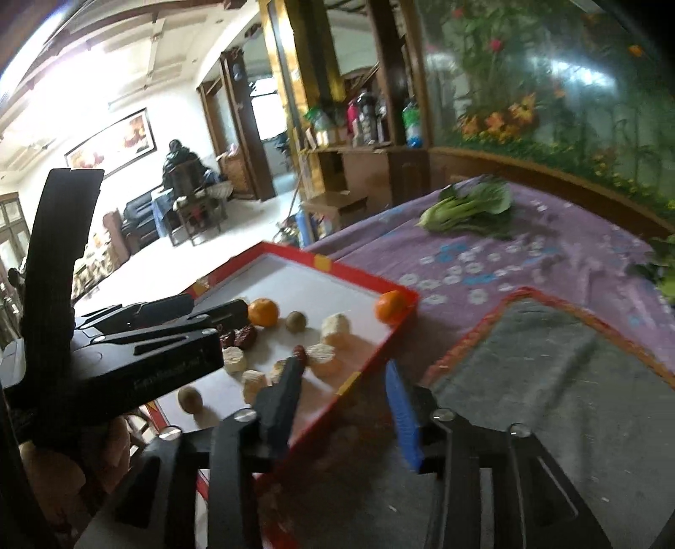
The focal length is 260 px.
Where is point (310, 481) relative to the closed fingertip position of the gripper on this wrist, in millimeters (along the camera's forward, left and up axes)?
(18, 22, -89)

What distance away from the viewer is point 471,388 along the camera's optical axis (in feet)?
0.616

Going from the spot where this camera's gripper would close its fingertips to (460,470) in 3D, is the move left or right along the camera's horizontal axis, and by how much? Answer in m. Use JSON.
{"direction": "right", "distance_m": 0.031}

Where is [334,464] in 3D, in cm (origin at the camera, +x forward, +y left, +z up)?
(15.8, 0.4, -11.7)

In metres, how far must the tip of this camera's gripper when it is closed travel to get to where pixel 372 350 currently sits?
0.107

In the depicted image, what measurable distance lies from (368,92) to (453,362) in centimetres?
203.2

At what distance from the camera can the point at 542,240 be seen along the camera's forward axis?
34.8 cm

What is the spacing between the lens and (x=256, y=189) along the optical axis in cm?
345.9

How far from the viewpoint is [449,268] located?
32.9cm

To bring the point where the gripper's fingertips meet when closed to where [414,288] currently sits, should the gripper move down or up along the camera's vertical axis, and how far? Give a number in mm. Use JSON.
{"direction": "up", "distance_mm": 51}

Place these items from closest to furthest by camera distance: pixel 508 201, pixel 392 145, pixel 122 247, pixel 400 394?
1. pixel 400 394
2. pixel 508 201
3. pixel 392 145
4. pixel 122 247

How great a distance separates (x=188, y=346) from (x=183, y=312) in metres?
0.120

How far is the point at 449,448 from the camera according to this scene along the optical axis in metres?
0.062

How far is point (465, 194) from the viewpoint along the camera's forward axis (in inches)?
15.86

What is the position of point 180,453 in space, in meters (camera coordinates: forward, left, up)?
(0.058, 0.049, -0.047)

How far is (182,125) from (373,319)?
5.190 metres

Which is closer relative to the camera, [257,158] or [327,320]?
[327,320]

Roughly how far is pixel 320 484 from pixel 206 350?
0.122 m

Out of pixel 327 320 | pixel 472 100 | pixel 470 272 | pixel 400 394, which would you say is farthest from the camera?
pixel 472 100

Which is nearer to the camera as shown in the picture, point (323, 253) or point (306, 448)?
point (306, 448)

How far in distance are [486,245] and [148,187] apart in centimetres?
487.5

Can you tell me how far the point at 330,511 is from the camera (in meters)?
0.129

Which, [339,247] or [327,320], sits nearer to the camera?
[327,320]

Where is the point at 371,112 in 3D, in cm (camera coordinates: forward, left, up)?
(149.4, -22.3, 133.4)

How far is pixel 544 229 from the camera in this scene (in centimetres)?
37.4

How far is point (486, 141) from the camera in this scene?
3.363ft

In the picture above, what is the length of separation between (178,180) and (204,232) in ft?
2.949
